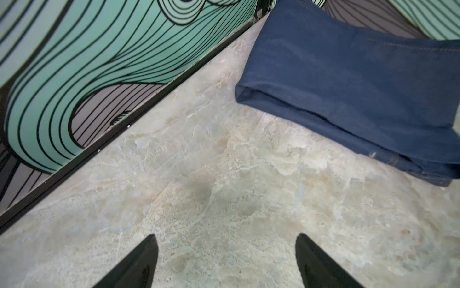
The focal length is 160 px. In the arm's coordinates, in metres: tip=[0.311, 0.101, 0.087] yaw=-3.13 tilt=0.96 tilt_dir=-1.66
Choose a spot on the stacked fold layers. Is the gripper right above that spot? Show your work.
Stacked fold layers: pixel (373, 140)
Going straight down, the gripper lands at: (216, 237)
Error right in the image ≈ 0.205 m
Error up in the image ≈ 0.107 m
Image right, in the arm's axes = (cos(yaw), sin(yaw)) = (cos(-3.13), sin(-3.13)) = (-1.000, -0.012)
Image up, in the arm's axes = (-sin(yaw), cos(yaw)) = (0.012, -1.000)
Move = error right × image right + error up × image up = 0.205 × (-1.000, -0.012) + 0.107 × (0.012, -1.000) = (-0.204, -0.109) m
New position = tip + move = (0.311, 0.101) + (-0.204, -0.109) = (0.107, -0.008) m
Length of the move = √((-0.204)² + (-0.109)²) = 0.231 m
Lined up (within 0.02 m)? 0.231 ≥ 0.02, so no
